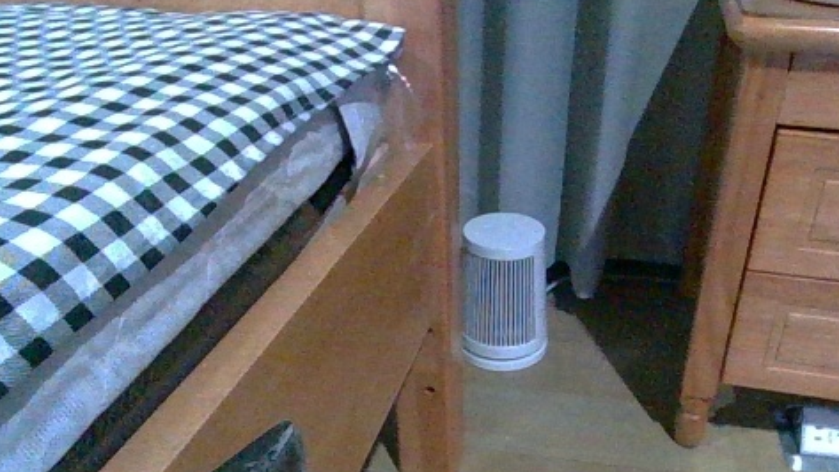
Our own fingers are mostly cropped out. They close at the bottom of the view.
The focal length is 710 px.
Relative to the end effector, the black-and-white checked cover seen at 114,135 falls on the left.
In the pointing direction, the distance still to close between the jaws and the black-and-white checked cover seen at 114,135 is 20.7 cm.
